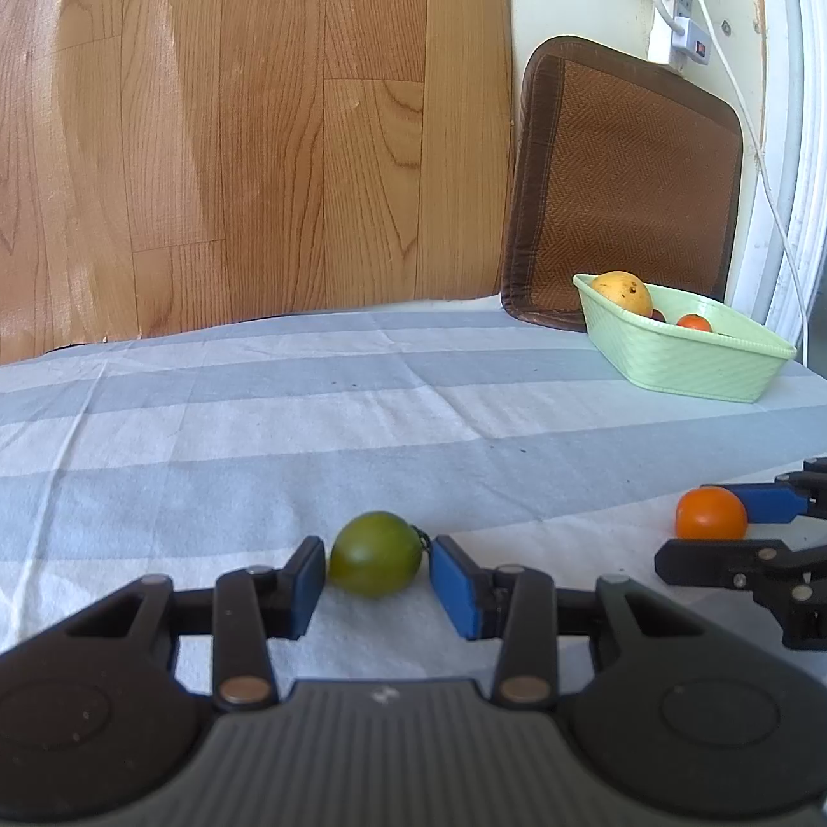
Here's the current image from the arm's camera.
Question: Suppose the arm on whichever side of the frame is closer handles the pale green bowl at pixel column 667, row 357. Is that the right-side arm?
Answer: Yes

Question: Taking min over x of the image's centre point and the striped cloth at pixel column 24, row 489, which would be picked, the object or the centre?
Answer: The object

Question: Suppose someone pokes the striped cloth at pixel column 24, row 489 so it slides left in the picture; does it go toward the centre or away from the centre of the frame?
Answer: Away from the centre

